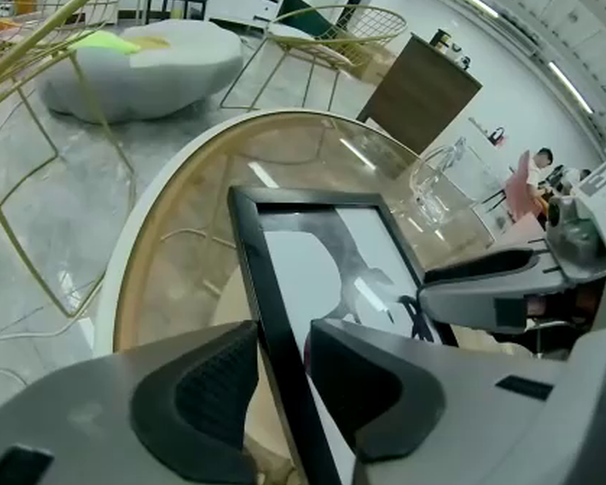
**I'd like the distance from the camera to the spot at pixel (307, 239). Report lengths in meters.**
0.133 m

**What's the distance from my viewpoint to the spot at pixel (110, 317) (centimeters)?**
7.9 cm

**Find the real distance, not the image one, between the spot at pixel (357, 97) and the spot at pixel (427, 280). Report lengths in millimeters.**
2549 mm

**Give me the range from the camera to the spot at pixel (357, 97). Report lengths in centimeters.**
208.3 cm

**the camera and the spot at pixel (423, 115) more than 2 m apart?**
No

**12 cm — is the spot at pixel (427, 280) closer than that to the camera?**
No

